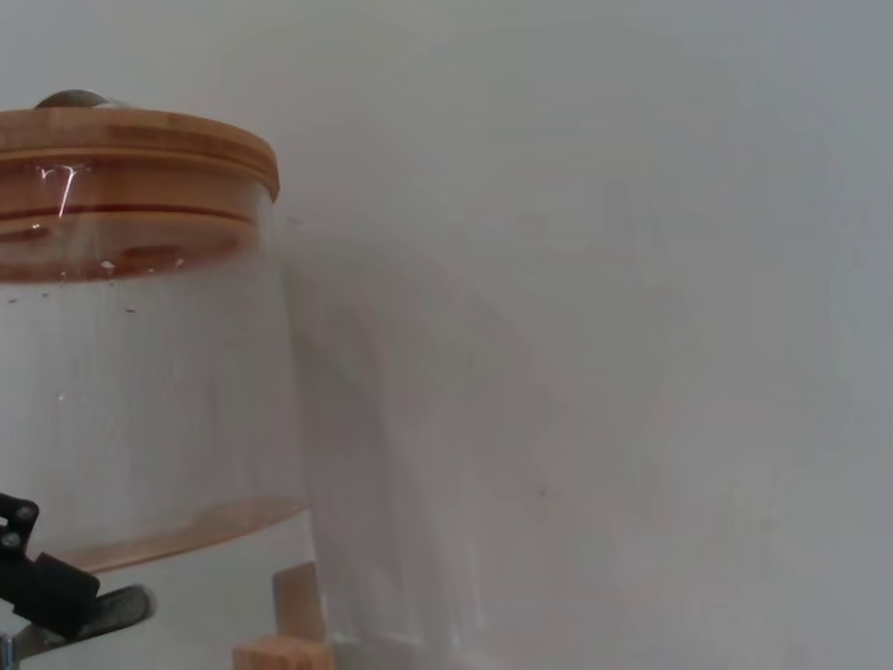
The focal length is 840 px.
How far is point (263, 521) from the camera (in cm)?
31.0
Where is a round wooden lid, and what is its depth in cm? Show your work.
Location: (131, 166)
Opposite edges: (139, 109), (139, 275)
Span in pixels = 275 - 109 = 166 px
True span ~ 5.4 cm
Depth = focal length * true span / span in pixels = 840 * 5.4 / 166 = 27.3 cm
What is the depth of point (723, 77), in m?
0.35
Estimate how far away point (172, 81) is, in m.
0.44
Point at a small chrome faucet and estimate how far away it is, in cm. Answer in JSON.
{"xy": [105, 613], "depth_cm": 27.5}
